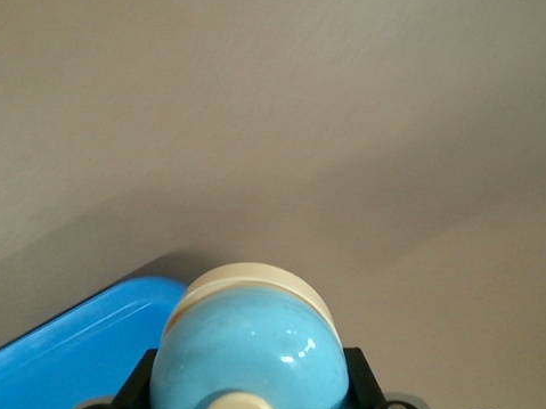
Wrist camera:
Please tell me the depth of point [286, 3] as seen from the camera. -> About 0.251 metres
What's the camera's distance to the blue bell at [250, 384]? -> About 0.111 metres
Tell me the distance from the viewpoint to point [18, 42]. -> About 0.243 metres
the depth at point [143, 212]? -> About 0.265 metres
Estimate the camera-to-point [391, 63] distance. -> About 0.261 metres
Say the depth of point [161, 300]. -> About 0.258 metres
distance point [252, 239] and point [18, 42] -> About 0.171 metres
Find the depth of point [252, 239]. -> About 0.273 metres
